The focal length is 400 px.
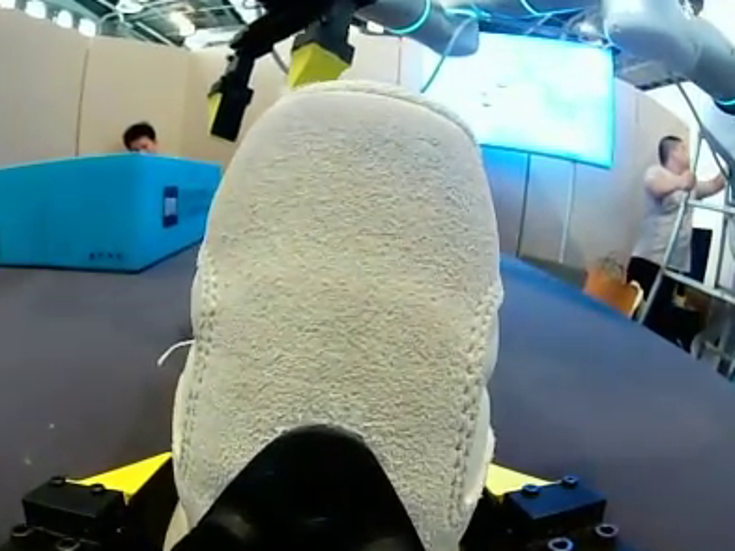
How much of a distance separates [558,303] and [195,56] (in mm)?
2808

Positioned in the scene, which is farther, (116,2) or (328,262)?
(116,2)

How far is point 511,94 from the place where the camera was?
180.8 cm

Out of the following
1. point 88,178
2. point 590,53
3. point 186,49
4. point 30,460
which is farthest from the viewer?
point 186,49

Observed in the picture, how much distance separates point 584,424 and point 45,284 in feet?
1.642

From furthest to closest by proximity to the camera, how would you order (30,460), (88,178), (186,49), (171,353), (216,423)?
(186,49) → (88,178) → (171,353) → (30,460) → (216,423)

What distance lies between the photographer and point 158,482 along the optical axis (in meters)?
0.078

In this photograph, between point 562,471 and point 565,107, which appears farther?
point 565,107

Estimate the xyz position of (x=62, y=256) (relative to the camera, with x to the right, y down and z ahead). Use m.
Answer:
(-0.375, -0.033, 0.386)

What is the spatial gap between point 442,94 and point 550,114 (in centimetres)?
58.5

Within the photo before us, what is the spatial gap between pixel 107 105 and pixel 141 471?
270.2 cm

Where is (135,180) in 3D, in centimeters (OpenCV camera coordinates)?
(-25.5, -11.3, 38.0)

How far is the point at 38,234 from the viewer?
1.230 feet

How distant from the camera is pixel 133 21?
3625mm

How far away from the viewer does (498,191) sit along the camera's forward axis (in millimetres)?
2221

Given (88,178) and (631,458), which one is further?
(88,178)

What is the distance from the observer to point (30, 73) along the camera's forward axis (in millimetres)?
1319

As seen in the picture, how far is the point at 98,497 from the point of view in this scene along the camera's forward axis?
2.28 inches

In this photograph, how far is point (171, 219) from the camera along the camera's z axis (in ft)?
1.618

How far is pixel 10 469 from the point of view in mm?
94

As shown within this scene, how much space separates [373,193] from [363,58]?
262.4 centimetres

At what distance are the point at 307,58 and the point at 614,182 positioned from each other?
96.89 inches

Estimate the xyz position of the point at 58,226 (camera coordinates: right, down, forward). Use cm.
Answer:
(-37.5, -7.1, 37.7)
